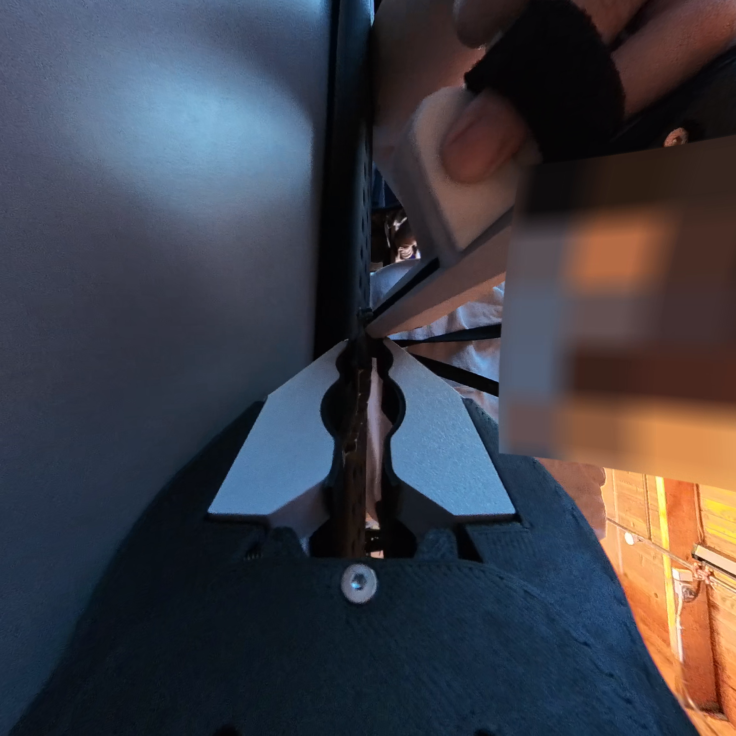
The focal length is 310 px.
- Please report the distance between the lens and point (385, 538).
- Approx. 0.40 m.
- Quick check: how far is point (585, 529) from point (261, 374)?
- Approx. 0.11 m.
- Which of point (628, 541) and point (599, 120) is the camera farther from?
- Point (628, 541).
